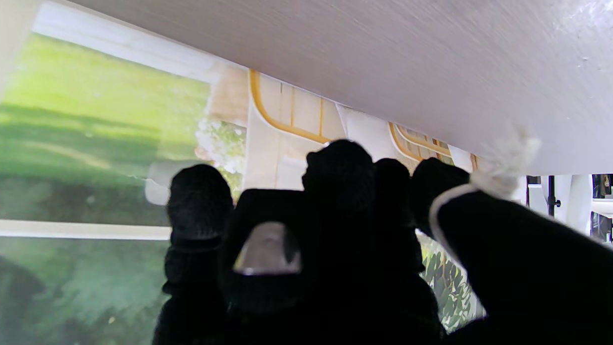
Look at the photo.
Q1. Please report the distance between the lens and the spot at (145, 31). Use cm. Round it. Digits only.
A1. 28

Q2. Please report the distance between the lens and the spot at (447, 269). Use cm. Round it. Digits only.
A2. 58

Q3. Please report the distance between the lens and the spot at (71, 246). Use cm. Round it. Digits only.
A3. 22

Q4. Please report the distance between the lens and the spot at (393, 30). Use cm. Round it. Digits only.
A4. 24

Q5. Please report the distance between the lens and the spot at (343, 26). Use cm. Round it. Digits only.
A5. 24

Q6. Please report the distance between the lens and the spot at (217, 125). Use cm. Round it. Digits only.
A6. 30

